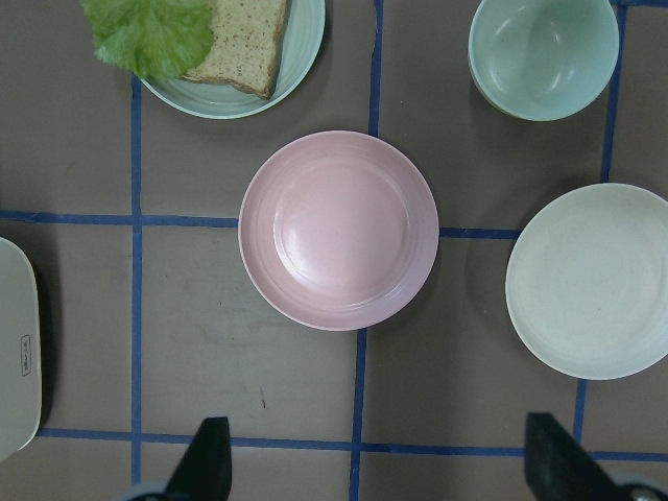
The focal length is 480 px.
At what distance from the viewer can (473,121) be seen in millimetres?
494

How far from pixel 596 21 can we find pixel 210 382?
52.1cm

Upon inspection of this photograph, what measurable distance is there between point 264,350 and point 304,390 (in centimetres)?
6.2

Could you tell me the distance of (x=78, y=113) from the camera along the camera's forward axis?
493mm

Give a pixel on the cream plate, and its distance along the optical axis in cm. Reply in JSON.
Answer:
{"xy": [590, 279], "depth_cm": 50.4}

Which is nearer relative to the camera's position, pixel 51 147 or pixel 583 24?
pixel 583 24

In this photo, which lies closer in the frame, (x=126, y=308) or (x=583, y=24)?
(x=583, y=24)

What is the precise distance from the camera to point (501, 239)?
1.661ft

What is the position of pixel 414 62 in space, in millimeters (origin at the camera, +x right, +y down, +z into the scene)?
(77, -190, 488)

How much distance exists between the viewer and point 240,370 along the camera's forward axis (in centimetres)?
52.1

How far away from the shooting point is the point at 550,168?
499 mm

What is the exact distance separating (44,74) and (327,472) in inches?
20.21

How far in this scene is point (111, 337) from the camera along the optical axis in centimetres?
51.7

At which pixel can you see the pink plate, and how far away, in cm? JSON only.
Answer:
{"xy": [338, 230], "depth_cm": 50.3}

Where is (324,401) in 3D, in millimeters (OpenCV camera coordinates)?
(-16, 165, 524)

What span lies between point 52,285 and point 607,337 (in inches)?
23.23

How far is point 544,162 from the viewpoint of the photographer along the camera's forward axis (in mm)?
498

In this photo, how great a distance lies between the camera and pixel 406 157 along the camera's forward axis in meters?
0.499

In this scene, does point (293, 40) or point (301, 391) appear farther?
point (301, 391)
